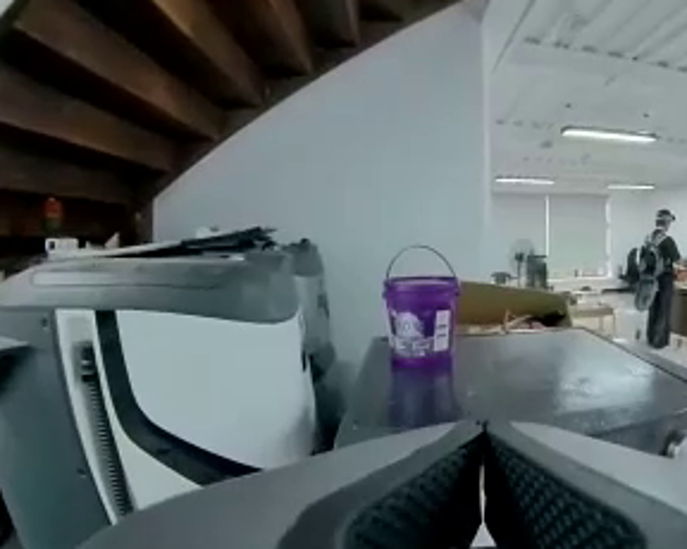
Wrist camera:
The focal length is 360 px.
Give the depth of the purple bucket @ (x=423, y=311) relative to the camera. I need it in feet. Say it as you would aloud. Two feet
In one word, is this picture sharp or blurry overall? Blurry
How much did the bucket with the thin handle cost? Can't tell from the photo.
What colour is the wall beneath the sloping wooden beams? The wall is a pale bluish white.
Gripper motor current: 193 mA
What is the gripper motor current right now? It's 193 mA.
How far is point (x=542, y=41) from where the picture was taken? I need it in feet. Say it as you would aloud. Seven feet
